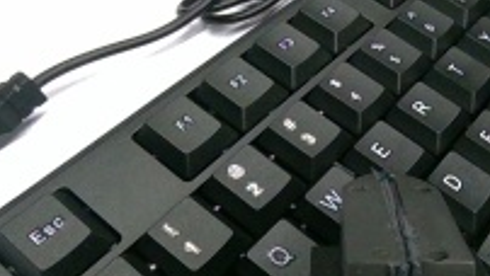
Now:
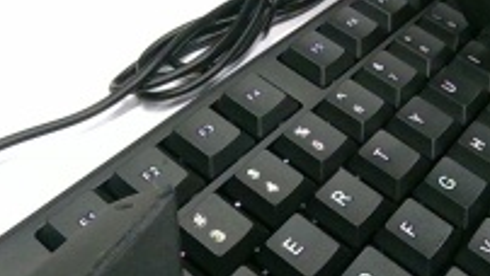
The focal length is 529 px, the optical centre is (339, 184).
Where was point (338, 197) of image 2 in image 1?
[418, 107]
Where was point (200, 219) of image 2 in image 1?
[289, 123]
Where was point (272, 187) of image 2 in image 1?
[355, 96]
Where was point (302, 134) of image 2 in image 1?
[378, 49]
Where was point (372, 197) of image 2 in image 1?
[450, 107]
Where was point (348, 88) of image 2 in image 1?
[417, 8]
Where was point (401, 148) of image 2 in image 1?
[474, 64]
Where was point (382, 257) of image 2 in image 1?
[465, 162]
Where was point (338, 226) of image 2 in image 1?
[421, 133]
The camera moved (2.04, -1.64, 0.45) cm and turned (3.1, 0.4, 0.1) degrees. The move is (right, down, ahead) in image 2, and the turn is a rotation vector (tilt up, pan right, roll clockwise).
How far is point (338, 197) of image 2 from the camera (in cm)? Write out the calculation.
Same point in image 1: (418, 107)
Lens distortion: small
Corrected for the turn = (418, 107) rotated by (-3.1, -0.4, -0.1) degrees = (414, 136)
Disparity in x = 414 - 338 = 76 px
Pixels from centre = 414 - 339 = 75 px
Depth = (focal length * move right - pixels from centre * move ahead) / disparity = (529 * 2.04 - 75 * 0.45) / 76 = (1079.16 - 33.75) / 76 = 1045.41 / 76 = 13.8 cm
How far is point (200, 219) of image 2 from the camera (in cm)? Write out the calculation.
Same point in image 1: (289, 123)
Lens distortion: small
Corrected for the turn = (289, 123) rotated by (-3.1, -0.4, -0.1) degrees = (285, 152)
Disparity in x = 285 - 200 = 85 px
Pixels from centre = 285 - 339 = -54 px
Depth = (focal length * move right - pixels from centre * move ahead) / disparity = (529 * 2.04 - (-54) * 0.45) / 85 = (1079.16 - (-24.3)) / 85 = 1103.46 / 85 = 13.0 cm
